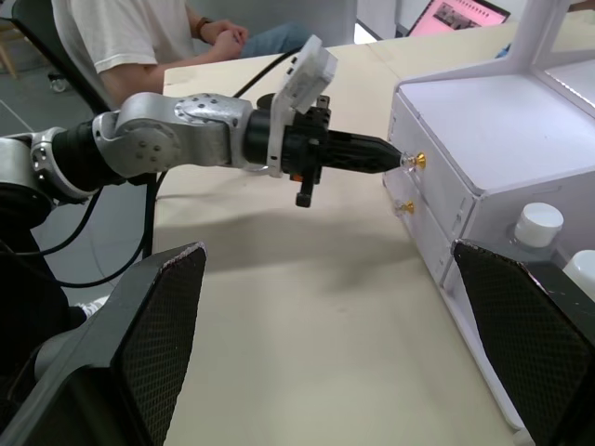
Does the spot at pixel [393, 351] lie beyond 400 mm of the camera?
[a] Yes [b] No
[b] No
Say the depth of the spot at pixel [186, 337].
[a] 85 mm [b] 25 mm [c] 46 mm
[a] 85 mm
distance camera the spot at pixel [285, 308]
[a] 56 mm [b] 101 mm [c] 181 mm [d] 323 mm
[d] 323 mm
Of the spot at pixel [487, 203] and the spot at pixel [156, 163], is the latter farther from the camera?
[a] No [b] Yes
[b] Yes
